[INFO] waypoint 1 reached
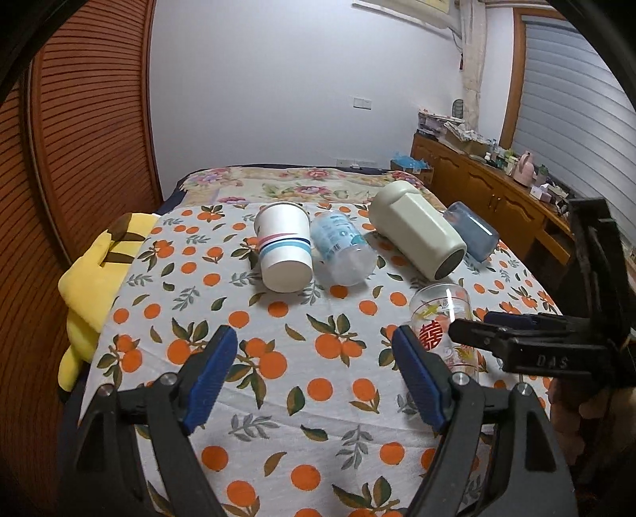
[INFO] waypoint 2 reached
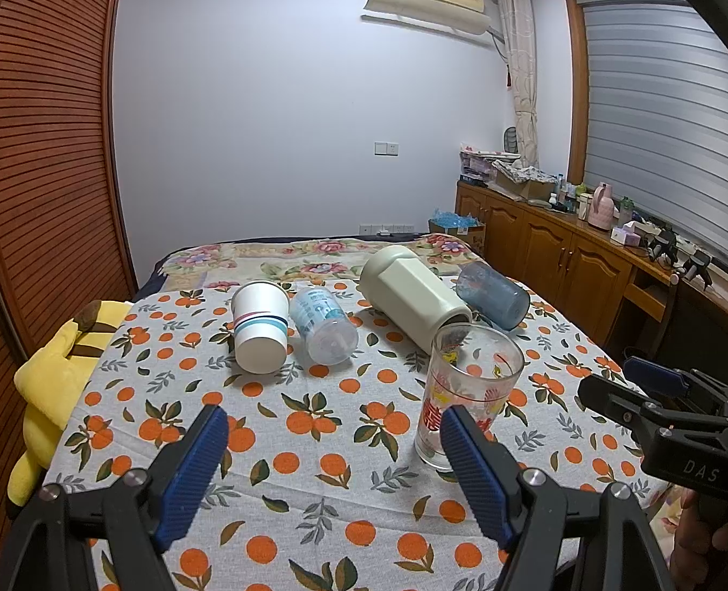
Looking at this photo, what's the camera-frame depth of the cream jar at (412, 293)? Around 0.369m.
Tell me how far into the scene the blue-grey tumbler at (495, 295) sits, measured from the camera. Close to 0.428m.
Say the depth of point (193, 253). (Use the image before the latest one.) Maybe 0.296m.
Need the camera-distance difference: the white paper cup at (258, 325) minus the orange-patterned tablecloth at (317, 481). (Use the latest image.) That's about 0.089m.
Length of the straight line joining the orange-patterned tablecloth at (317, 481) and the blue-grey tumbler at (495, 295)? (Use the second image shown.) Somewhere around 0.330m.
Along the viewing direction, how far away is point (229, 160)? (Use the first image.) Estimated at 1.919m.
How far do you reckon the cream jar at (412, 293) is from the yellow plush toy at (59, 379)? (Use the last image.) My estimate is 0.538m.
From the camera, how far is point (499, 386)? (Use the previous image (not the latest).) Maybe 0.182m.
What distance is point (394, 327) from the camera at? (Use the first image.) About 0.241m from the camera.
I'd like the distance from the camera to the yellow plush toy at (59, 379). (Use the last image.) 0.336m from the camera.
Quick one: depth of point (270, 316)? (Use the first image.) Approximately 0.236m.
